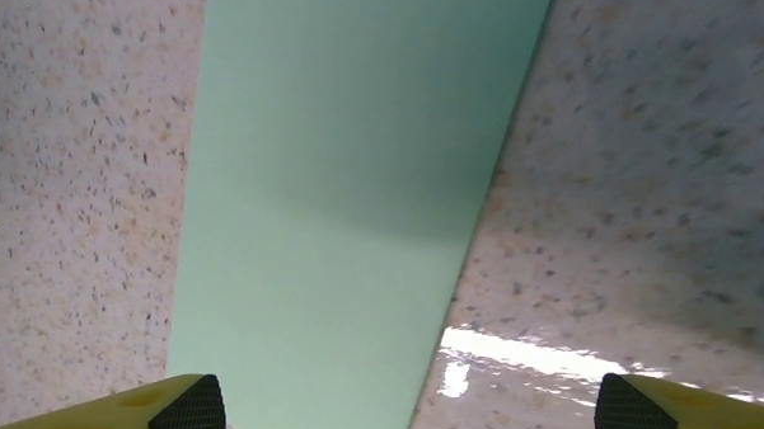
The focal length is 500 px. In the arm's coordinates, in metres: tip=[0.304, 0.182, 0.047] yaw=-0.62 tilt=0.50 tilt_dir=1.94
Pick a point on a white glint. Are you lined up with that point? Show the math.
White glint: at (455, 375)
Going straight down, the gripper lands at: (472, 321)
Offset right in the picture ≈ -0.004 m
Offset up in the picture ≈ -0.017 m
Picture right, in the arm's axes = (cos(yaw), sin(yaw)) = (cos(-0.62), sin(-0.62)) = (0.814, -0.581)
Picture up, in the arm's axes = (-sin(yaw), cos(yaw)) = (0.581, 0.814)
Move = offset right * picture right + offset up * picture up = -0.004 * (0.814, -0.581) + (-0.017) * (0.581, 0.814) = (-0.013, -0.012) m
Goal = tip + move = (0.304, 0.182) + (-0.013, -0.012) = (0.291, 0.170) m
Length of the move = sqrt((-0.013)^2 + (-0.012)^2) = 0.018 m
Lined up (within 0.02 m)? 0.018 < 0.02, so yes
